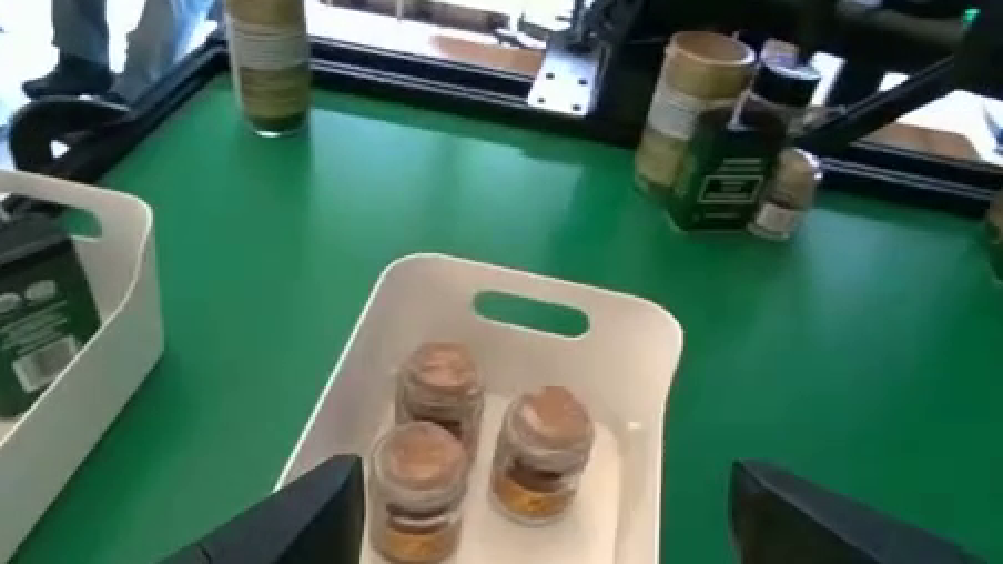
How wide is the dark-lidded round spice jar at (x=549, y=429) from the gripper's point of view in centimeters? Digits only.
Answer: 3.9
